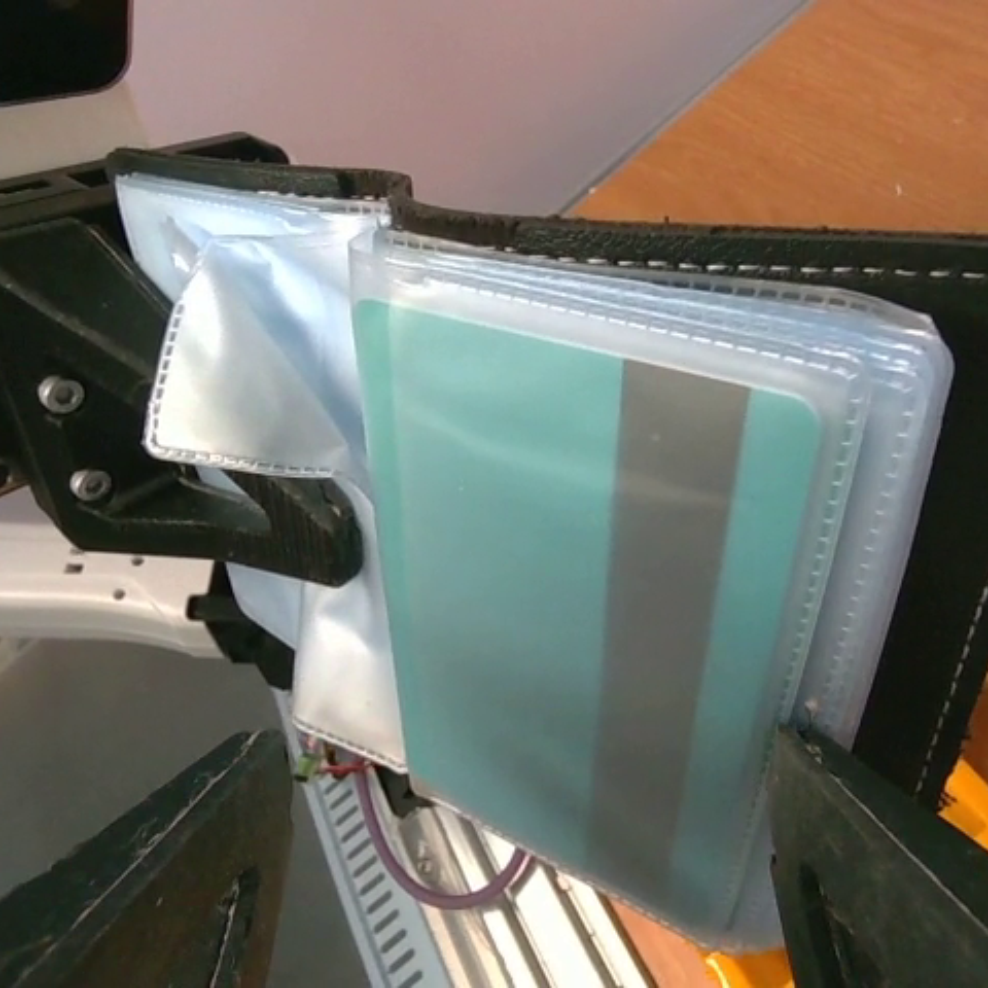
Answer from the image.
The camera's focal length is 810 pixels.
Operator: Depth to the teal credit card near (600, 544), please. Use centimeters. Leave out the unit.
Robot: 9.2
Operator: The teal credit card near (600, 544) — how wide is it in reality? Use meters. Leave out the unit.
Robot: 0.056
